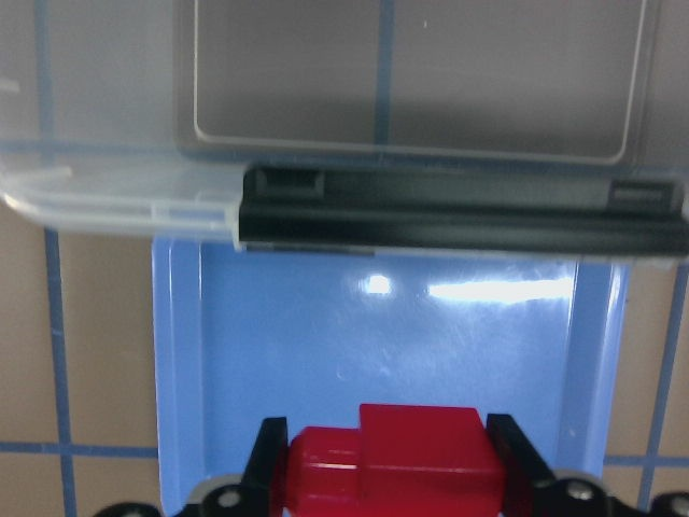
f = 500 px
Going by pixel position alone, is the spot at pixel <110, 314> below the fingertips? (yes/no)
No
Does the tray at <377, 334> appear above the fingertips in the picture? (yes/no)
Yes
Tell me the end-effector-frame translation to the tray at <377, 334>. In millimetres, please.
10 millimeters right, then 22 millimeters down, then 218 millimeters forward
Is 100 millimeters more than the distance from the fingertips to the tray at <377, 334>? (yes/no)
No
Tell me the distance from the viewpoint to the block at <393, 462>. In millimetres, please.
132 millimeters
